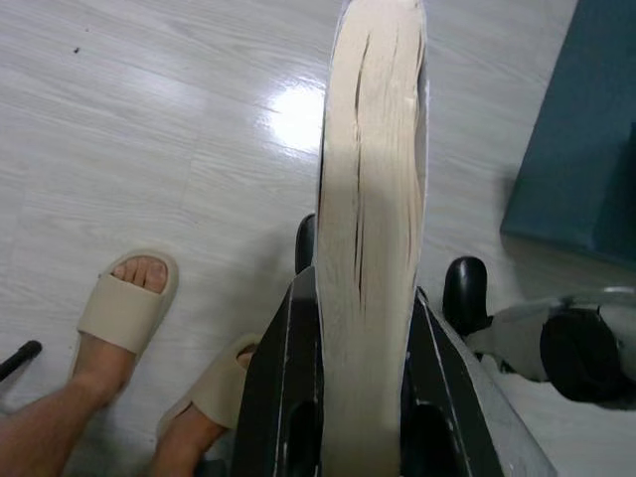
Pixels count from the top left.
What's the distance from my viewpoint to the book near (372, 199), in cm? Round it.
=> Depth: 6 centimeters.
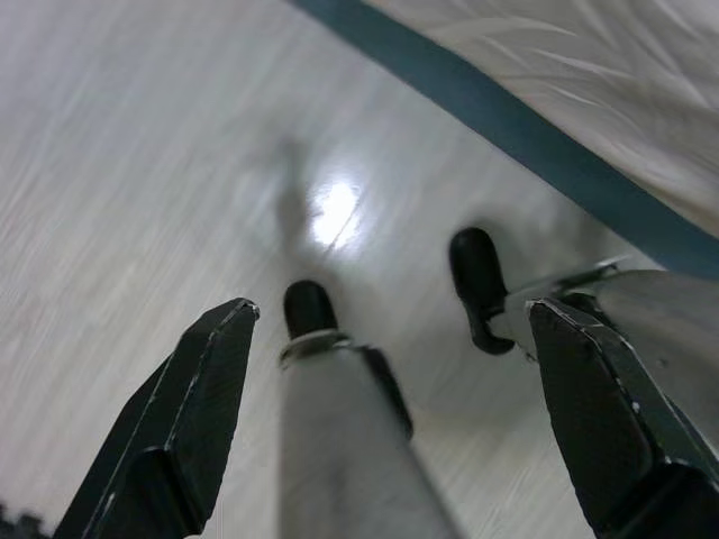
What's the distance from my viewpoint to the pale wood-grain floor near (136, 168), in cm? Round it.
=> Depth: 62 centimeters.
